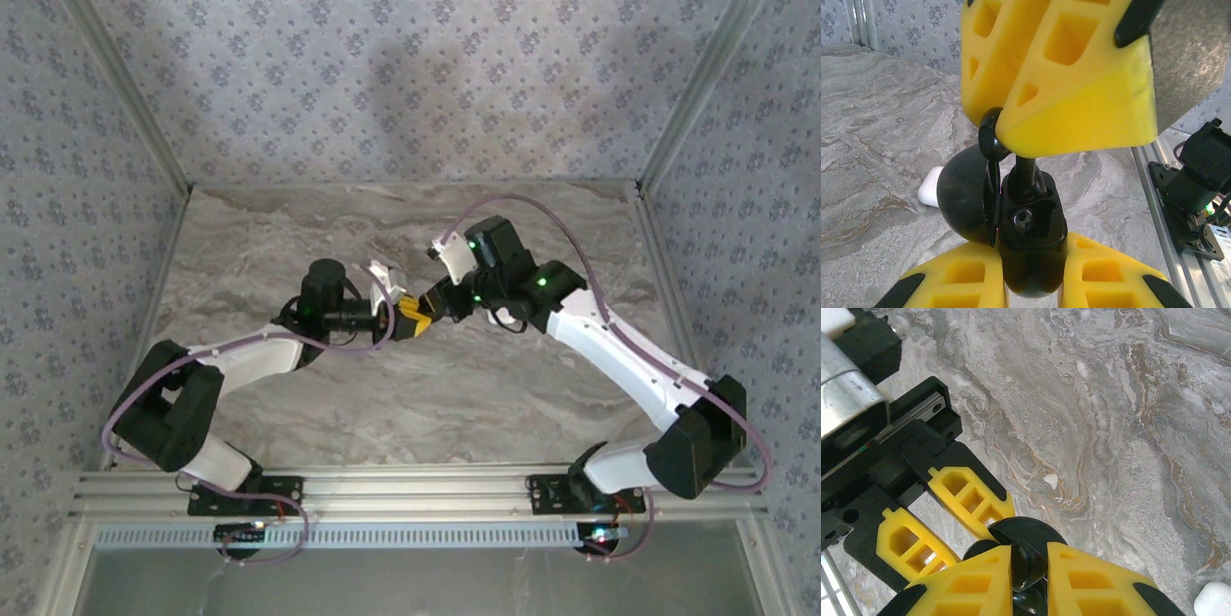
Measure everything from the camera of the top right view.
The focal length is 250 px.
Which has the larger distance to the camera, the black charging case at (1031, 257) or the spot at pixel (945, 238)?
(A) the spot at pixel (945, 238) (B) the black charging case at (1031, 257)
A
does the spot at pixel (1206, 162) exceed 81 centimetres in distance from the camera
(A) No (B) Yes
A
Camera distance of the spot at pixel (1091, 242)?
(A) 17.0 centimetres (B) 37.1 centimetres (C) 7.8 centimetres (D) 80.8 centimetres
C
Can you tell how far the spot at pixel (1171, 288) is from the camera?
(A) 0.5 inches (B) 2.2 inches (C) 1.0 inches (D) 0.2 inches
B
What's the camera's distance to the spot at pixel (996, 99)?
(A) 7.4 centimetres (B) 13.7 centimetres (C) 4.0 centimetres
A
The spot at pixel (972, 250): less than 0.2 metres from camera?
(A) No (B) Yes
B
